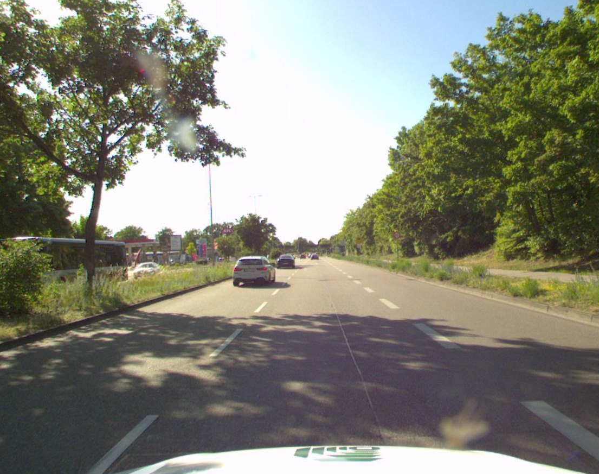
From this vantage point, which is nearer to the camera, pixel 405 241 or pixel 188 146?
pixel 188 146

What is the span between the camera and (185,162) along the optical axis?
20.0 m

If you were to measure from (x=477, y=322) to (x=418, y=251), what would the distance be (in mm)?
42466

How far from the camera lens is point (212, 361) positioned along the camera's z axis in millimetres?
7601

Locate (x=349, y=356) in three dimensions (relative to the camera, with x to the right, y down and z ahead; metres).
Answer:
(0.75, 1.72, 7.57)

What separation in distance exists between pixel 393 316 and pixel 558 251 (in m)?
17.0

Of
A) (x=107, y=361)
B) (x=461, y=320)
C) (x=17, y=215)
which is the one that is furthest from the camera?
(x=17, y=215)

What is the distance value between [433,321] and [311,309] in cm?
410

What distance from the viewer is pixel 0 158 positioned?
9635mm

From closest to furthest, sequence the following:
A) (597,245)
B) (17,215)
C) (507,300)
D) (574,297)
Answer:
1. (574,297)
2. (507,300)
3. (597,245)
4. (17,215)

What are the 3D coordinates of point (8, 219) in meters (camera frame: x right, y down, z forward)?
(-22.43, -1.32, 42.40)

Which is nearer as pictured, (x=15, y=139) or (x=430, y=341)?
(x=430, y=341)

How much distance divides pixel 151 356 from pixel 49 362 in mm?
1444

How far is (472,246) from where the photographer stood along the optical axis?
1682 inches

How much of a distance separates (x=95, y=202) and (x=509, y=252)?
22.7 metres

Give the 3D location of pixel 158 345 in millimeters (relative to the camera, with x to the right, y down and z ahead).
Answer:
(-2404, 1851, 9249)

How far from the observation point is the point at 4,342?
9.36 m

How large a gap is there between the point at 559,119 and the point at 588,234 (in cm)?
471

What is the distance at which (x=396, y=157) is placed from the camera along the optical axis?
50.8 metres

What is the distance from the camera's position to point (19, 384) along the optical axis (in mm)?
6633

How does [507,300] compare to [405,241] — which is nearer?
[507,300]

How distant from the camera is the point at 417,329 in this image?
32.9ft

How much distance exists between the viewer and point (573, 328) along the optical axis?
9.40 metres
